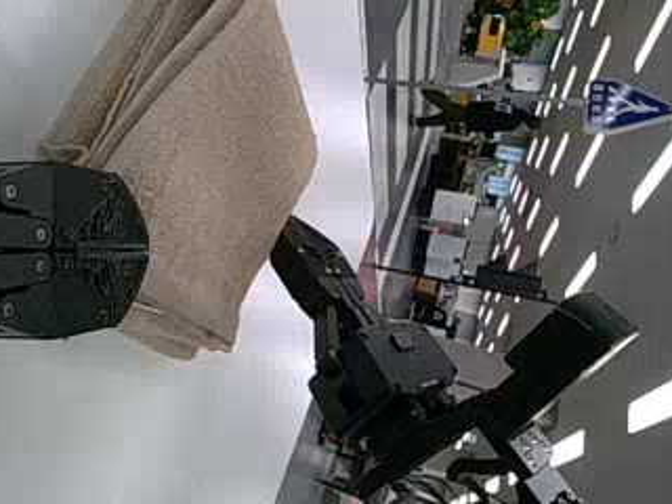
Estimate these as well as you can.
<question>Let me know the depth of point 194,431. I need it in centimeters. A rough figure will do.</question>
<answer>Point 194,431 sits about 38 cm away.</answer>
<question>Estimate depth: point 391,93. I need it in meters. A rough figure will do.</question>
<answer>I'd estimate 4.53 m.</answer>
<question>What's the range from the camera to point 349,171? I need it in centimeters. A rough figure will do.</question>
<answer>67 cm, roughly.</answer>
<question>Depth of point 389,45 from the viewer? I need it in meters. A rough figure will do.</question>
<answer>Maybe 4.02 m.</answer>
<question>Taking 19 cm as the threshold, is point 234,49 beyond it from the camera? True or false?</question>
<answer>true</answer>
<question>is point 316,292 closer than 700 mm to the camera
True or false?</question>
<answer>true</answer>
